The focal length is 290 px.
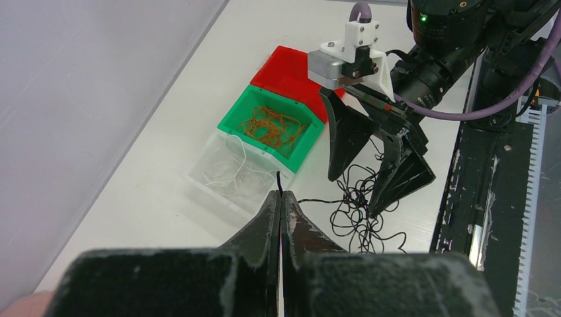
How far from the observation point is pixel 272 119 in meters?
0.638

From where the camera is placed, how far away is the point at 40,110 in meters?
0.546

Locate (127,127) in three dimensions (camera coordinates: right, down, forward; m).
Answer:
(-0.405, -0.083, 0.729)

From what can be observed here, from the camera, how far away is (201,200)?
0.606m

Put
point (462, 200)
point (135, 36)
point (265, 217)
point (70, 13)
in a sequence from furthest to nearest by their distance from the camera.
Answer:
point (135, 36), point (70, 13), point (462, 200), point (265, 217)

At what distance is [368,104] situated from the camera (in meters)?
0.267

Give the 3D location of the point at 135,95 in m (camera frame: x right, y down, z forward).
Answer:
(-0.381, -0.163, 0.723)

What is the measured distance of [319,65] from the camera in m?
0.240

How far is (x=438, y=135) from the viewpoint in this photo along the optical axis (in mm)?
553

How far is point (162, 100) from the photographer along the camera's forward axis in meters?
0.779

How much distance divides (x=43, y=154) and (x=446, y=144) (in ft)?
2.618

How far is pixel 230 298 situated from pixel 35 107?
69.9 centimetres

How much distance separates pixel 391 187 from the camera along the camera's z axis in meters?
0.293

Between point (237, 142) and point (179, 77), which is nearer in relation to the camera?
point (237, 142)

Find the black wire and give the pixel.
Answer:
(278, 179)

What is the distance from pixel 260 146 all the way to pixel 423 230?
322 millimetres

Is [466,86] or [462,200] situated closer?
[462,200]

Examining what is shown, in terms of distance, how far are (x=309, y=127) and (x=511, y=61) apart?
346 millimetres
